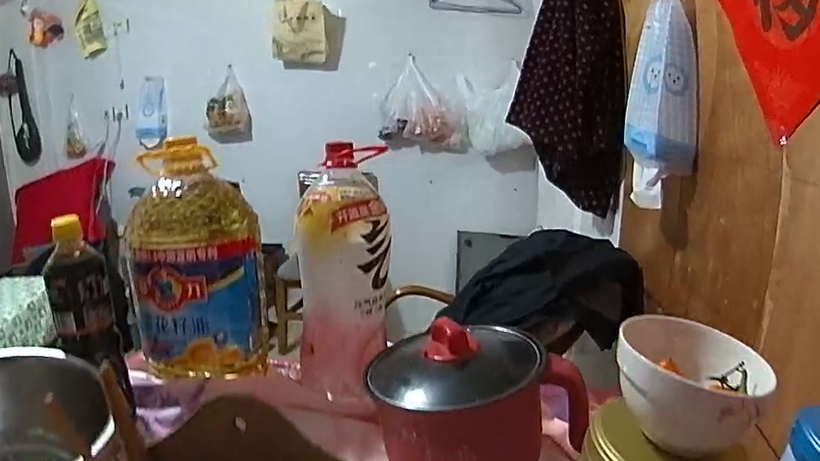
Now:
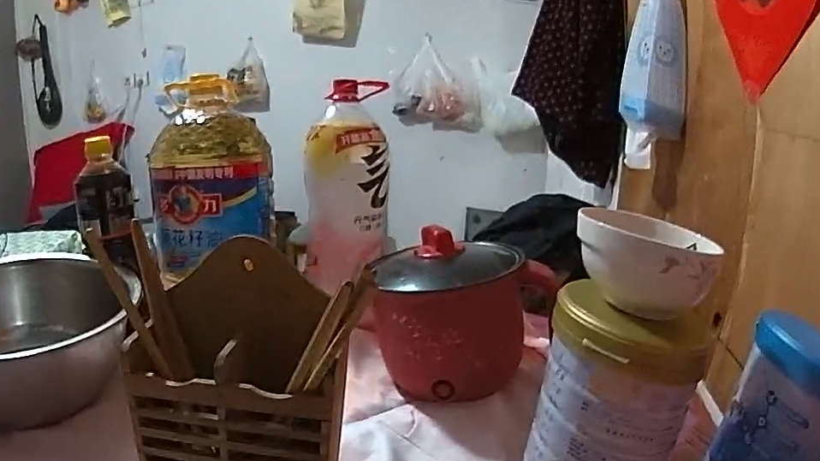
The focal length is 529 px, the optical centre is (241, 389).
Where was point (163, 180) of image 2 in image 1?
[141, 262]
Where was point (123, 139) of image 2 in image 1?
[105, 174]
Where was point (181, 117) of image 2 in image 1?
[157, 189]
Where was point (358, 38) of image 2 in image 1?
[339, 61]
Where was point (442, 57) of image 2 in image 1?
[427, 77]
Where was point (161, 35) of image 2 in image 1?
[138, 65]
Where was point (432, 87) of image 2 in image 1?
[418, 109]
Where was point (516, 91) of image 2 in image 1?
[511, 119]
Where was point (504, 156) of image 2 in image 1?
[494, 176]
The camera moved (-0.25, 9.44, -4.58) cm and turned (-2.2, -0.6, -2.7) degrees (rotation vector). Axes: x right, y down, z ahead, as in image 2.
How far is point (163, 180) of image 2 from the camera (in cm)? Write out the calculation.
In image 1: (141, 262)
Lens distortion: too large to triangulate
Depth: about 64.9 cm
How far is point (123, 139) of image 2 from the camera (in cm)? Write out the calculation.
In image 1: (105, 174)
Lens distortion: too large to triangulate
Depth: about 275.7 cm
